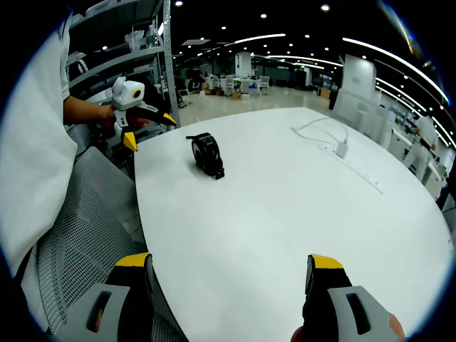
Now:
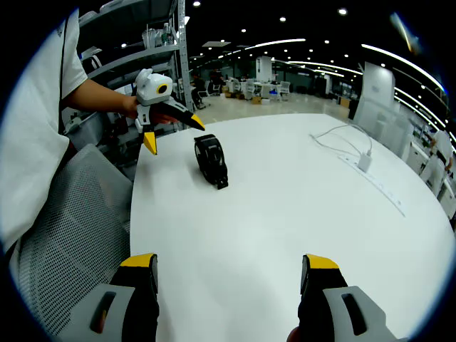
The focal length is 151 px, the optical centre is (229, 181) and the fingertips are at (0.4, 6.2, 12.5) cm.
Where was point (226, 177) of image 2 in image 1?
[222, 168]
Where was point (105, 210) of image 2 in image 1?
[112, 208]
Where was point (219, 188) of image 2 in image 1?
[216, 178]
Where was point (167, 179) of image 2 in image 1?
[168, 175]
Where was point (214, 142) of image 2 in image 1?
[211, 139]
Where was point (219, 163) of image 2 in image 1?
[215, 157]
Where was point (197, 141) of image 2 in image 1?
[194, 139]
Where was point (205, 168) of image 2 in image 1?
[203, 162]
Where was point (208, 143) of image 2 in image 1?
[206, 140]
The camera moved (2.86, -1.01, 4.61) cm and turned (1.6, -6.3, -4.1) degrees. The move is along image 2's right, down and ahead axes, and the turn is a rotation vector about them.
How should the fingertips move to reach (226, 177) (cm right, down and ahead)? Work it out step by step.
In image 1: (222, 168)
Lens distortion: too large to triangulate
Depth ≈ 29.8 cm
Right of the camera = (x − centre x) × depth ÷ focal length = (226 − 229) × 29.8 ÷ 151 = -0.6 cm
Down from the camera = (y − centre y) × depth ÷ focal length = (177 − 181) × 29.8 ÷ 151 = -0.8 cm
From the fingertips = (right, down, depth) − fingertips = (-0.6, -0.8, 29.8) − (0.4, 6.2, 12.5) = (-1.0, -7.0, 17.3) cm
If I closed now, would that point be between the fingertips? no
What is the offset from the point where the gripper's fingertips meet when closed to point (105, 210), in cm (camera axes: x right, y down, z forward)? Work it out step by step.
In image 1: (112, 208)
Lens distortion: too large to triangulate
Depth ≈ 21.5 cm
Right of the camera ≈ -24.1 cm
Down from the camera ≈ 5.7 cm
From the fingertips = (right, down, depth) − fingertips = (-24.1, 5.7, 21.5) − (0.4, 6.2, 12.5) = (-24.5, -0.5, 9.0) cm
If I closed now, would that point be between the fingertips? no
